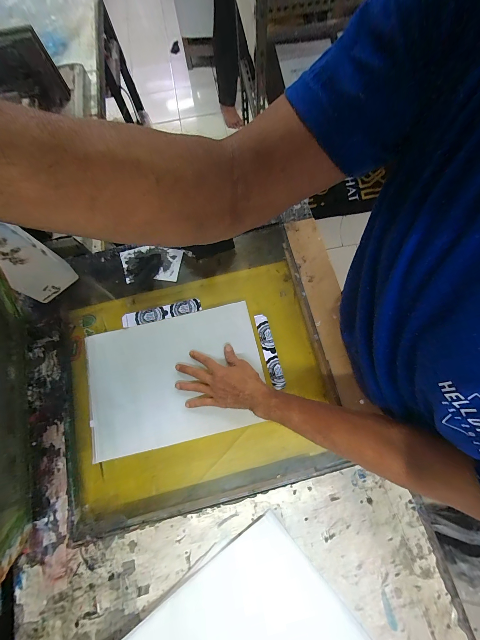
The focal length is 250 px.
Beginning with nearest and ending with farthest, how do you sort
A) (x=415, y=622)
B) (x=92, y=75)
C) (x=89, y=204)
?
(x=89, y=204), (x=415, y=622), (x=92, y=75)

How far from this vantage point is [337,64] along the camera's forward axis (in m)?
0.18

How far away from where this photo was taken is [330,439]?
0.35 meters

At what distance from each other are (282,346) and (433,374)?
0.39 m

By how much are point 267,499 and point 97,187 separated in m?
0.51

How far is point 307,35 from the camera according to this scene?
45.46 inches

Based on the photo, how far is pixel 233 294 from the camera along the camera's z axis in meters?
0.61

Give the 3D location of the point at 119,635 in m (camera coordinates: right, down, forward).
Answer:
(-0.192, 0.506, 0.391)

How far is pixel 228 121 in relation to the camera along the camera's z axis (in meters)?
1.68

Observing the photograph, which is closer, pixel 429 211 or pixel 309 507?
pixel 429 211

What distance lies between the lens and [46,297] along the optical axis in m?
0.56

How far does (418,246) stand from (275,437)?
0.44 metres

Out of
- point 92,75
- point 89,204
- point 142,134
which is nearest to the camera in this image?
point 89,204

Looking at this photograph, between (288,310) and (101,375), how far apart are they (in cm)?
42.7

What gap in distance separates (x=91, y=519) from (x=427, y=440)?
55.5cm

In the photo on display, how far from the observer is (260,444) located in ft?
1.68

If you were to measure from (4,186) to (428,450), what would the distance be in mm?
432

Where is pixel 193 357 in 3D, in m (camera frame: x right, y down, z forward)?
(-0.093, 0.080, 0.516)

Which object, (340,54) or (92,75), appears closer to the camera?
(340,54)

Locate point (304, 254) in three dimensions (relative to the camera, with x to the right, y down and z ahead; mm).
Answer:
(147, -144, 578)

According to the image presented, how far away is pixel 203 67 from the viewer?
1.78m

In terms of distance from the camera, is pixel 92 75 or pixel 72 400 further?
pixel 92 75

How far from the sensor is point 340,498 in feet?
1.44
